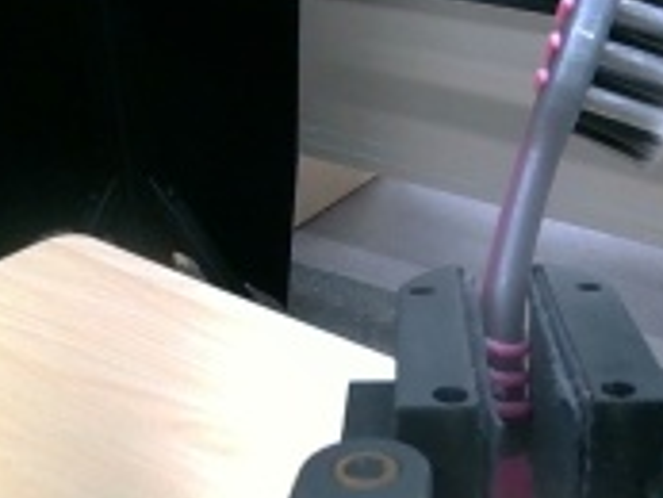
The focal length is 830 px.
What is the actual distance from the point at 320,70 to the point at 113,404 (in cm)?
141.8

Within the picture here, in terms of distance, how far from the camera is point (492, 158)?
64.23 inches

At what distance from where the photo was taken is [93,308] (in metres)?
0.55

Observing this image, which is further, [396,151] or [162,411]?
[396,151]

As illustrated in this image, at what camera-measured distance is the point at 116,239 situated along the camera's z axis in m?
1.50

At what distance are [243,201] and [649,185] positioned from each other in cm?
74.2

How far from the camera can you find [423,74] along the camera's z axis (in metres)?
1.65

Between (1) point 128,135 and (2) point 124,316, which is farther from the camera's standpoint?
(1) point 128,135

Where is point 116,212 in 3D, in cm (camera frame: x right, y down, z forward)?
(-36.3, -6.0, 148.5)

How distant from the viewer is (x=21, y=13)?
1242mm

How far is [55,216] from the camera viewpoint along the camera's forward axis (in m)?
1.38

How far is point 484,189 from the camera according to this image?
167.6cm

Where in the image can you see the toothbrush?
(565, 116)

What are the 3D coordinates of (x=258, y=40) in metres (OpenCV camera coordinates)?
(-0.114, -0.342, 1.407)

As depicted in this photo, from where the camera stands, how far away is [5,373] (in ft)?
1.61

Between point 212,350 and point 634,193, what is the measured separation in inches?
45.90

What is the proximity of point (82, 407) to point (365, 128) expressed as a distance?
139.4 centimetres

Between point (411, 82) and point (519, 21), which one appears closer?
point (519, 21)
